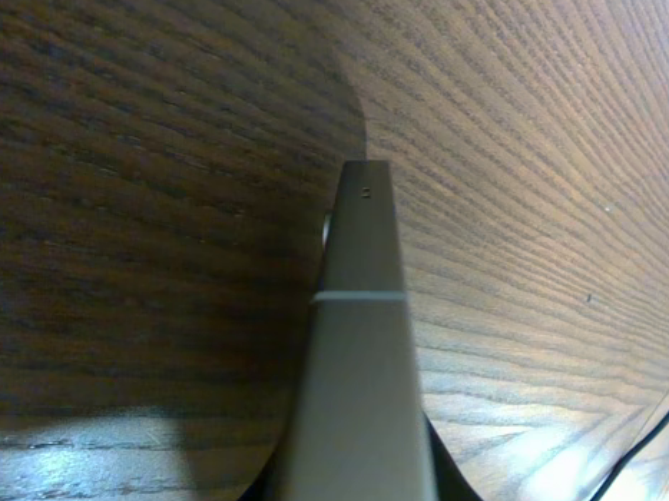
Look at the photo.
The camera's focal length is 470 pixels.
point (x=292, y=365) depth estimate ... 0.101 m.
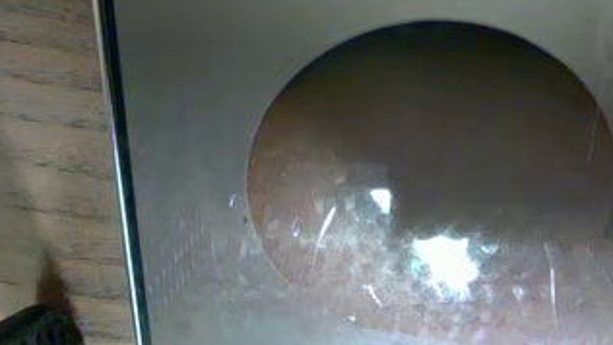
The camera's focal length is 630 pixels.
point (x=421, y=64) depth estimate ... 0.075 m.
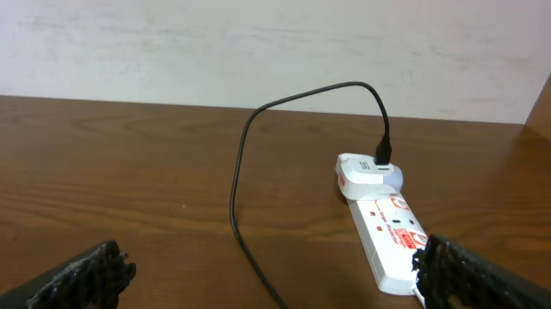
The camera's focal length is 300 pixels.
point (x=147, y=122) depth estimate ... 0.524 m.
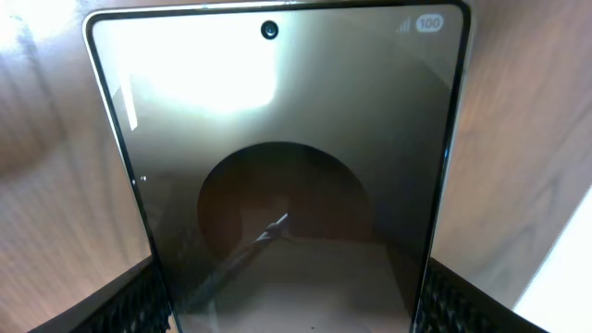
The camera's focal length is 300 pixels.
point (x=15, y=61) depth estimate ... 0.157 m.
